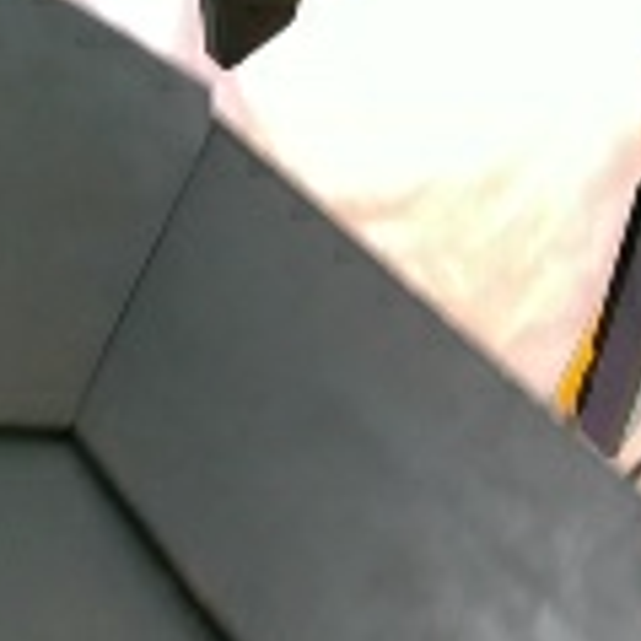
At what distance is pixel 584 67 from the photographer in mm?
564

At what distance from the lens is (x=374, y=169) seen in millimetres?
630

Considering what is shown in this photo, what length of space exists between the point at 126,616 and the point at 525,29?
0.397m

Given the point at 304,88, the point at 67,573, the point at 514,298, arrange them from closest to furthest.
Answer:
the point at 67,573
the point at 514,298
the point at 304,88

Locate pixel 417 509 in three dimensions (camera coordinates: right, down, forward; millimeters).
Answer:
(52, 76, 447)

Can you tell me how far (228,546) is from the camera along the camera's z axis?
441 mm

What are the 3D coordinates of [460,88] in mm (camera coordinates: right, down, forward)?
(101, -125, 608)

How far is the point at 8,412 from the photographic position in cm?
45.4

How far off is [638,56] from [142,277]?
0.341m

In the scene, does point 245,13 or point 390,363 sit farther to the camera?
point 390,363

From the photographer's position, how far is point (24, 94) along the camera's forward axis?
1.611 ft

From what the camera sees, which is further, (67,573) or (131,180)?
(131,180)

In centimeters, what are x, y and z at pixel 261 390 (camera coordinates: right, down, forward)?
(-3.4, 3.1, 49.4)

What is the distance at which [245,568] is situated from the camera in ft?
1.424

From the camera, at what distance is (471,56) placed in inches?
23.91

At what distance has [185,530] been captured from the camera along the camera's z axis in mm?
448

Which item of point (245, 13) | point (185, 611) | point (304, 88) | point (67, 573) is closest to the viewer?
point (245, 13)

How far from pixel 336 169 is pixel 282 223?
0.300 ft

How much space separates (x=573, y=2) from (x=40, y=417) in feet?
1.309

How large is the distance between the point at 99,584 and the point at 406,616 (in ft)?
0.492

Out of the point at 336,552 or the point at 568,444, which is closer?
the point at 336,552

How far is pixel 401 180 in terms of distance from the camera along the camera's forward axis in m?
0.619

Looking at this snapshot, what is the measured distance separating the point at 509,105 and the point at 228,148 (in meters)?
0.200
